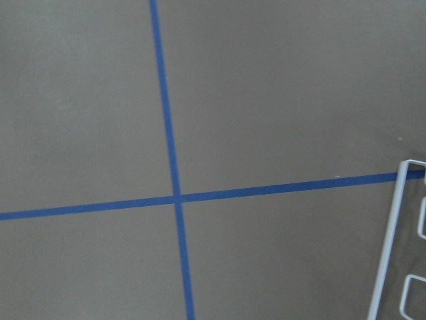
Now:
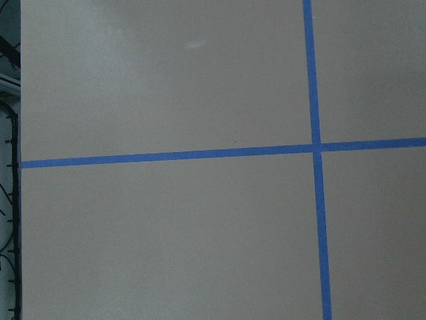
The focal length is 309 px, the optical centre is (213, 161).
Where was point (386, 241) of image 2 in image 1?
[243, 284]
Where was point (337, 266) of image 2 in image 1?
[201, 311]
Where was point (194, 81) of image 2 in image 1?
[65, 142]
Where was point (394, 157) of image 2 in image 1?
[245, 204]
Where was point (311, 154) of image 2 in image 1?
[172, 204]
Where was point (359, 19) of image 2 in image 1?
[208, 77]
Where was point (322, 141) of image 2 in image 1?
[182, 193]
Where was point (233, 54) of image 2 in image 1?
[99, 114]
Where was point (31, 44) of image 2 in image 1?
out of view
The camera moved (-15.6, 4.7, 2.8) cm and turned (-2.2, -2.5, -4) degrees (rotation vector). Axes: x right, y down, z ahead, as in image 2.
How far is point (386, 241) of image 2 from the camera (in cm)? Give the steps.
Match in image 1: (243, 284)
Lens distortion: small
Corrected for the turn = (243, 284) rotated by (2.2, 2.5, 4) degrees = (248, 273)
Parallax in x = 248 - 386 = -138 px
Pixels from centre = 248 - 213 = 35 px
Depth = (focal length * move right - pixels from centre * move ahead) / parallax = (309 * (-15.6) - 35 * 2.8) / (-138) = (-4820.4 - 98) / (-138) = -4918.4 / (-138) = 35.6 cm
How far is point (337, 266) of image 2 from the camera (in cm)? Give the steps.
Match in image 1: (201, 311)
Lens distortion: small
Corrected for the turn = (201, 311) rotated by (2.2, 2.5, 4) degrees = (205, 296)
Parallax in x = 205 - 337 = -132 px
Pixels from centre = 205 - 213 = -8 px
Depth = (focal length * move right - pixels from centre * move ahead) / parallax = (309 * (-15.6) - (-8) * 2.8) / (-132) = (-4820.4 - (-22.4)) / (-132) = -4798 / (-132) = 36.3 cm
